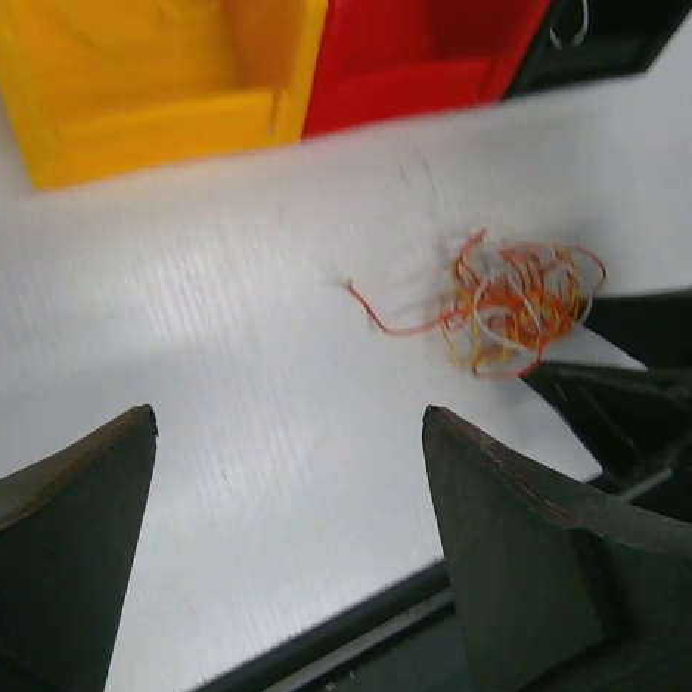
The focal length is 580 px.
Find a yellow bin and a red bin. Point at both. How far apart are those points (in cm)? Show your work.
Yellow bin: at (121, 80), depth ≈ 25.8 cm
Red bin: at (403, 50), depth ≈ 30.8 cm
Difference across the image ≈ 14.5 cm
Depth difference = 30.8 − 25.8 = 5.0 cm
Total distance = √(difference across the image² + depth difference²) = √(14.5² + 5.0²) = 15.3 cm
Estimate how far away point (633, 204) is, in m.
0.398
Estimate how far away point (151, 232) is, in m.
0.272
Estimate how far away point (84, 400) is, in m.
0.268
